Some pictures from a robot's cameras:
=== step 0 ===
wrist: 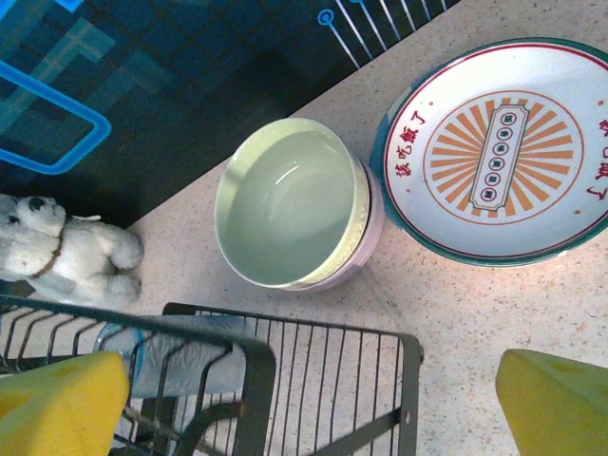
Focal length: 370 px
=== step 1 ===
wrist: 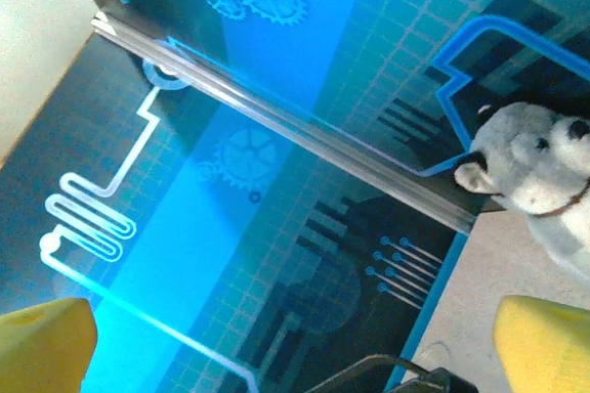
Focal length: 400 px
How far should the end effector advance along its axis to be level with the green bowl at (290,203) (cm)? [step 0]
30.3
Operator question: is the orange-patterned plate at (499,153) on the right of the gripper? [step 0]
yes
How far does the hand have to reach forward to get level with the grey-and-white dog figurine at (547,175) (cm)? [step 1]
25.9
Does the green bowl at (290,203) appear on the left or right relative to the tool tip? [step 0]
left
